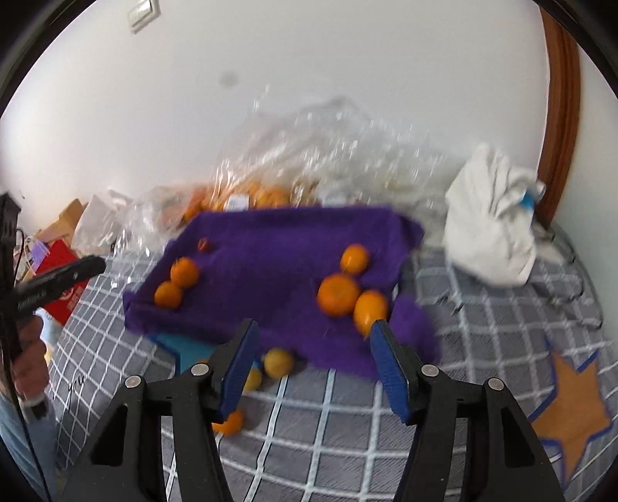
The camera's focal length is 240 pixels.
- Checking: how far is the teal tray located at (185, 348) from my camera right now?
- 0.237 m
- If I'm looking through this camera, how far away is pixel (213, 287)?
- 0.297 m
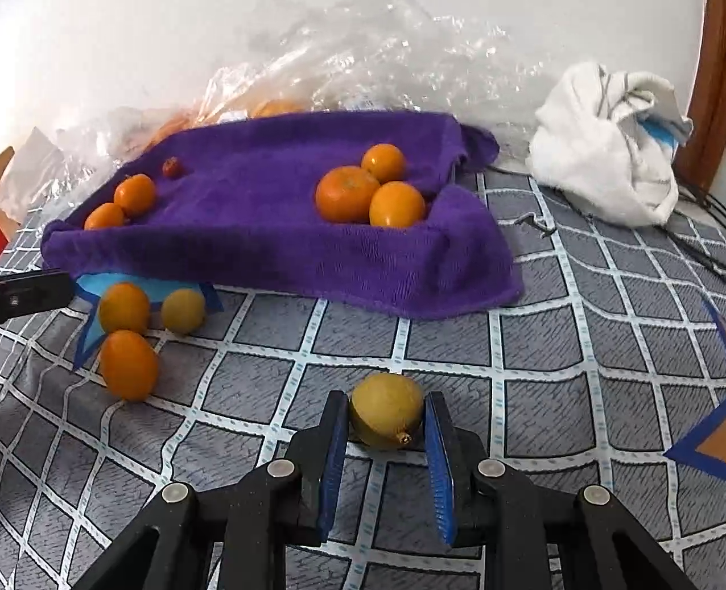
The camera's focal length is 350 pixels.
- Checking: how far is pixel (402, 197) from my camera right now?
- 0.186 m
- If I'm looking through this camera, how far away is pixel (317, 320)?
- 0.171 m
